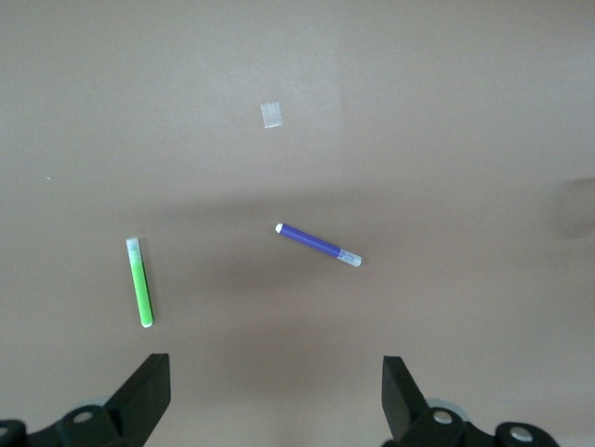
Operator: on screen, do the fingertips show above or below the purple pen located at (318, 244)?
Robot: In the picture, the fingertips are below the purple pen located at (318, 244).
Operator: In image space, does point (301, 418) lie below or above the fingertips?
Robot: In the picture, point (301, 418) is below the fingertips.
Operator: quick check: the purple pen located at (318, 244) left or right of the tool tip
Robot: Right, no doubt.
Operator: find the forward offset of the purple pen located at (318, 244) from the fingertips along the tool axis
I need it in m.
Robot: 0.350 meters in the pointing direction.
